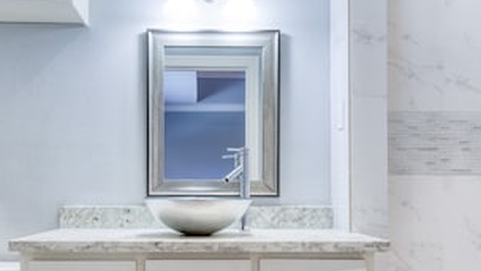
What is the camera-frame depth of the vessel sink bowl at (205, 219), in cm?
184.2
